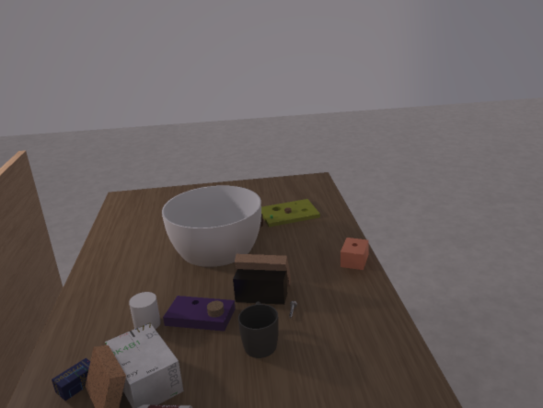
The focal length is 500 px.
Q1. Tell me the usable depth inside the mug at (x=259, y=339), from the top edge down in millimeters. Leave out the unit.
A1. 60

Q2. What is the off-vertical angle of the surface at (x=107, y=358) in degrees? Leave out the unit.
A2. 69

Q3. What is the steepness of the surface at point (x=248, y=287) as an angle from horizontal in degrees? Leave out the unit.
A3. 90

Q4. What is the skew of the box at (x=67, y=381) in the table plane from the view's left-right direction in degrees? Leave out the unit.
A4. 49

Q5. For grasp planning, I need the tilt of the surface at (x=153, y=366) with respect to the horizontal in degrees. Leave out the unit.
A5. 0

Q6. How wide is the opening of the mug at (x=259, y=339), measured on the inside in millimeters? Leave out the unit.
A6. 66

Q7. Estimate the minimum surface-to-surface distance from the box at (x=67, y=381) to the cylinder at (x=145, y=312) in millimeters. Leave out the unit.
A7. 112

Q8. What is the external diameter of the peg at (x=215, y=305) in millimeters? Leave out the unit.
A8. 31

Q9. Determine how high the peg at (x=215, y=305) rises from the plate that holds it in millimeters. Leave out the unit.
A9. 15

